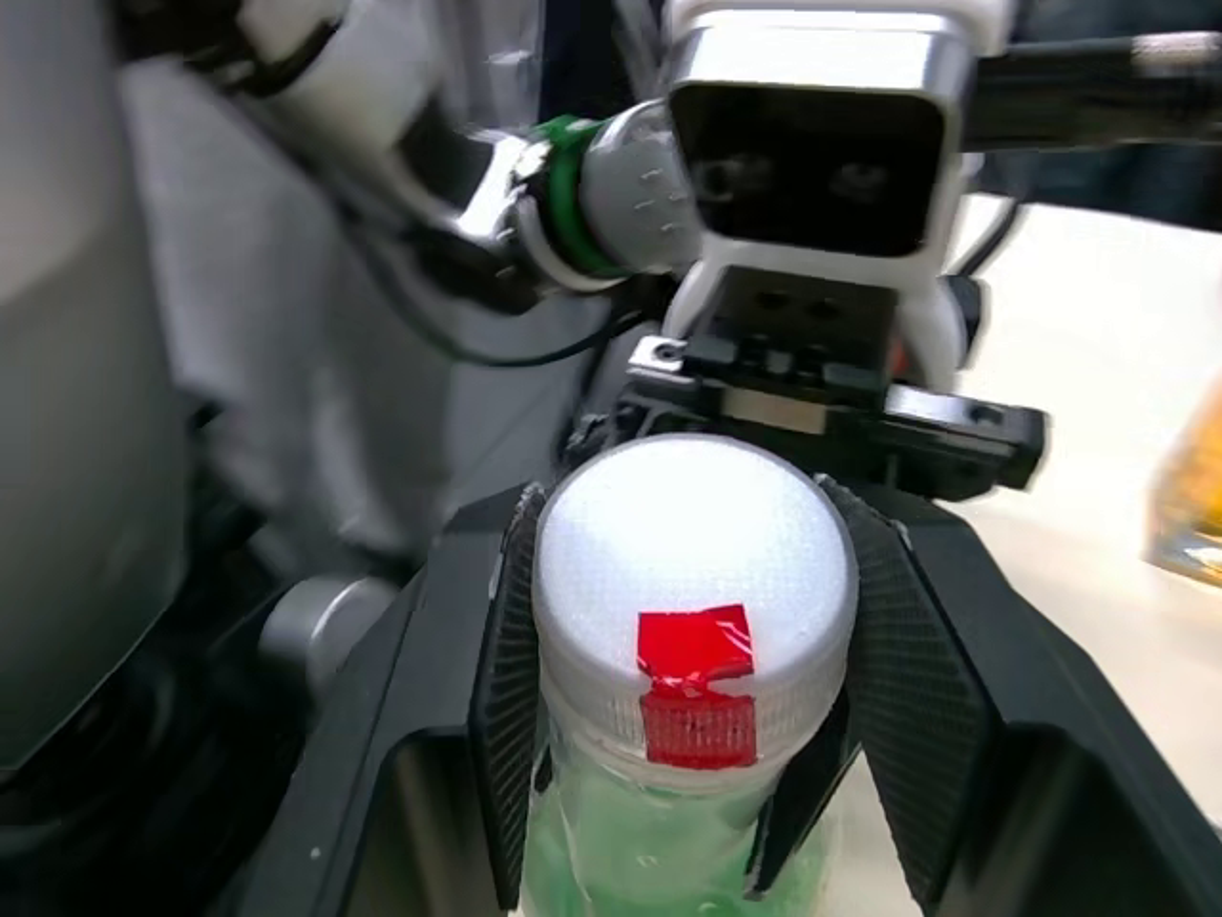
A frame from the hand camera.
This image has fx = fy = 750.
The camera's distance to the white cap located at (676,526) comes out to 86 mm.
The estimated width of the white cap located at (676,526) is 33 mm.
